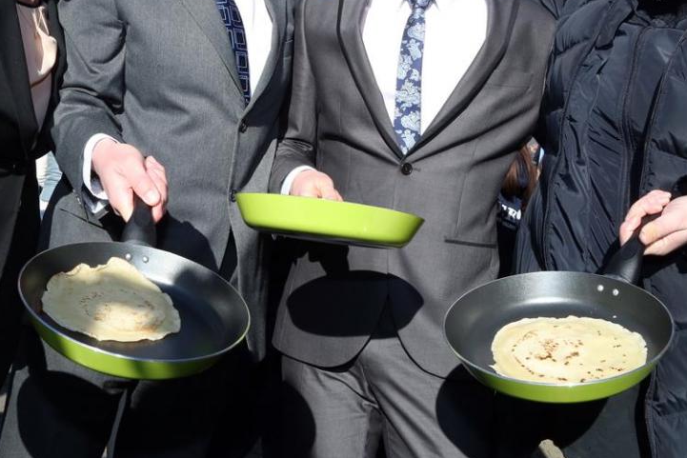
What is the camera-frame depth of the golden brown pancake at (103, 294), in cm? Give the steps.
Edge pixels: (41, 307), (175, 307)
Actual span across the view ≈ 30.8 cm
Span in pixels = 175 − 41 = 134 px
Focal length ≈ 920 px
Depth = focal length × actual span / span in pixels = 920 × 30.8 / 134 = 211.5 cm
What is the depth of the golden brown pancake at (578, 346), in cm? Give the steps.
Edge pixels: (491, 350), (647, 350)
Actual span across the view ≈ 34.9 cm
Span in pixels = 647 − 491 = 156 px
Depth = focal length × actual span / span in pixels = 920 × 34.9 / 156 = 205.8 cm
